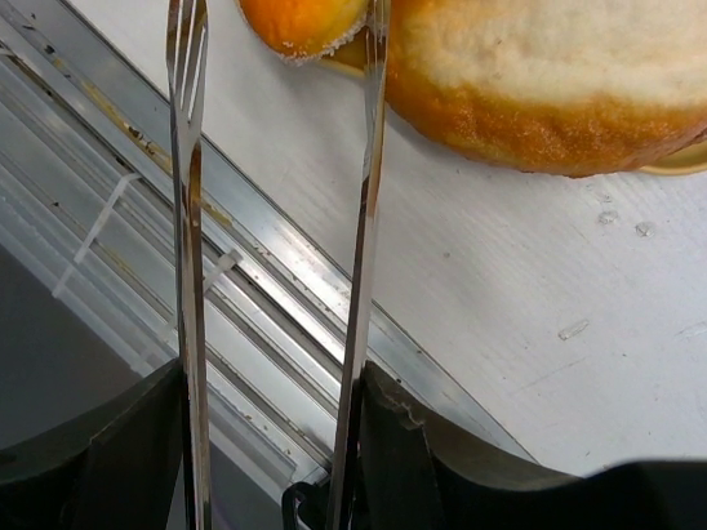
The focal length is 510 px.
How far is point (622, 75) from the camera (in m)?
0.144
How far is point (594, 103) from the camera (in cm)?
14.9
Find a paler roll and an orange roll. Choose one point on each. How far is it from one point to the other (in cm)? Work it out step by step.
Paler roll: pixel (539, 75), depth ≈ 15.0 cm
Orange roll: pixel (301, 21), depth ≈ 16.3 cm
Difference in the image plane ≈ 7.5 cm
Depth difference = 16.3 - 15.0 = 1.3 cm
Total distance = √(difference in the image plane² + depth difference²) = √(7.5² + 1.3²) = 7.6 cm
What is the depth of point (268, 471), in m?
0.311
